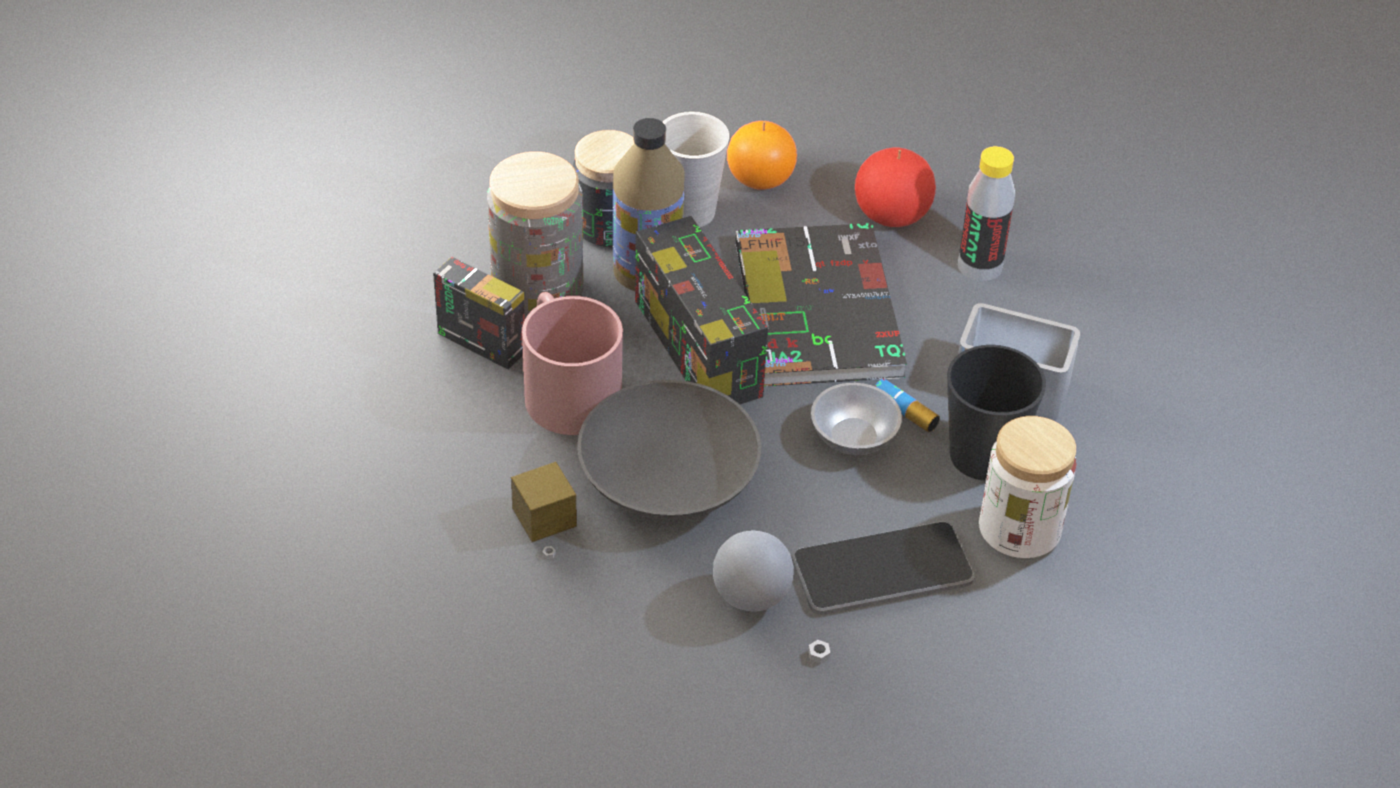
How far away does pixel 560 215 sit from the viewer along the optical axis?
202.7cm

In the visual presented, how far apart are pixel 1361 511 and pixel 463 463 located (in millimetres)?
788

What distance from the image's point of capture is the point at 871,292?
6.970 feet

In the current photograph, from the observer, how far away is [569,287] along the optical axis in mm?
2093

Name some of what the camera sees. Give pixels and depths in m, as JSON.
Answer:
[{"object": "cup", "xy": [698, 160], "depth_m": 2.133}]

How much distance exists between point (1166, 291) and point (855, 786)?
25.94 inches

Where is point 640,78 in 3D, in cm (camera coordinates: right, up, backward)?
(-6.3, 33.1, -236.9)

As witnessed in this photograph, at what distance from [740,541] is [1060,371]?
1.154 ft

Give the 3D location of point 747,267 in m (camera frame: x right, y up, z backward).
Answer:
(0.045, 0.120, -2.144)

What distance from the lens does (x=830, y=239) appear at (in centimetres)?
217.5

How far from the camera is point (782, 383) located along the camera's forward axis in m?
2.061

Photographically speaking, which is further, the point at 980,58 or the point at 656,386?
the point at 980,58

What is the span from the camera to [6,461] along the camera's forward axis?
6.459 feet

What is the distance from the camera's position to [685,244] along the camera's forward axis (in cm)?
205.6

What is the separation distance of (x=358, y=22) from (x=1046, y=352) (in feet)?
2.801

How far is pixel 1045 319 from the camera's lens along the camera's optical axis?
2.040 metres

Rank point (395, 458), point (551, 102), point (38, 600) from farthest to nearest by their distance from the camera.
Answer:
point (551, 102), point (395, 458), point (38, 600)
